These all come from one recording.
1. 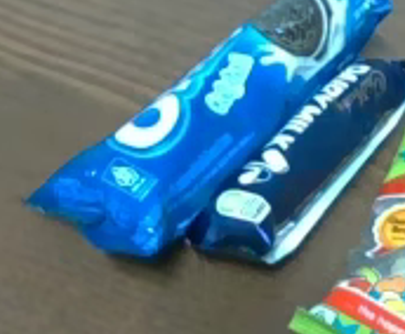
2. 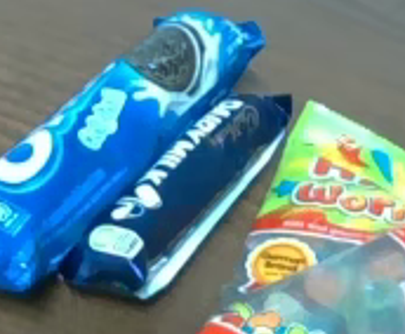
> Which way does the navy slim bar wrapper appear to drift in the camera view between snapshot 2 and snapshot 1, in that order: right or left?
right
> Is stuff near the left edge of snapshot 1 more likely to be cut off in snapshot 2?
yes
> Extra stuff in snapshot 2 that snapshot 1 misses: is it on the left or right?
right
